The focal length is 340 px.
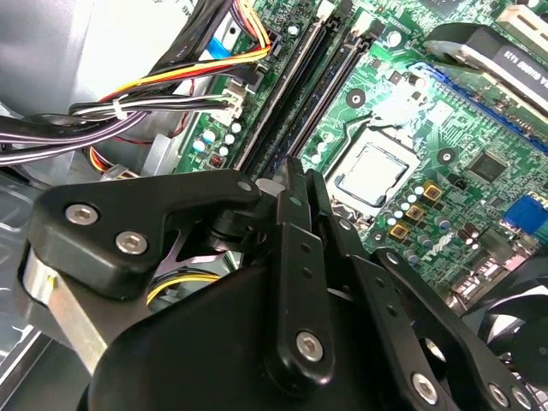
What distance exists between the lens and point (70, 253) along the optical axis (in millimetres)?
69

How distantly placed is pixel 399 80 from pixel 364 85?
0.02m

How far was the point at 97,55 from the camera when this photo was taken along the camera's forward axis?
222 millimetres

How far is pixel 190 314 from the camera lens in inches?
2.65

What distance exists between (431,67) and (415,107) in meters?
0.03

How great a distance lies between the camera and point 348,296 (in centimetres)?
9.6

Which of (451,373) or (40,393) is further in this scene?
(40,393)

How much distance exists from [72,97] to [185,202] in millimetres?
195

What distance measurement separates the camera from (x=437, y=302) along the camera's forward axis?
0.11m

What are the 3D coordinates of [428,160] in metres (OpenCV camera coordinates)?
(0.106, -0.029, 0.230)

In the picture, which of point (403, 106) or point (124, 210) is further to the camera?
point (403, 106)

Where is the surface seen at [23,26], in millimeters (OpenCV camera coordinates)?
(-161, -114, 217)

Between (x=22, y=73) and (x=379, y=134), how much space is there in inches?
9.63

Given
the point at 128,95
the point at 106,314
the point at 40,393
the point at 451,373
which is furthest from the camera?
the point at 40,393

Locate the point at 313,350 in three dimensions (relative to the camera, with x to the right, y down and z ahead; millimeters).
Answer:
(8, 28, 64)

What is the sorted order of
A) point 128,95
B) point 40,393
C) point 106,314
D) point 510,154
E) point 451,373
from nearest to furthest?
point 106,314 → point 451,373 → point 128,95 → point 40,393 → point 510,154

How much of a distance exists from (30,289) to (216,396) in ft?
0.18

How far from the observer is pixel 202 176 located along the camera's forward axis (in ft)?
0.36

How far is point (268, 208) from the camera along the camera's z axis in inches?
4.73

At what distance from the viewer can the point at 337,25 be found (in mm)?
181

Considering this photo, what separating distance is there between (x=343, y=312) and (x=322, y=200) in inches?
2.35

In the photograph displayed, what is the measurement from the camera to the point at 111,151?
0.814ft

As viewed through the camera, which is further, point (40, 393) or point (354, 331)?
point (40, 393)
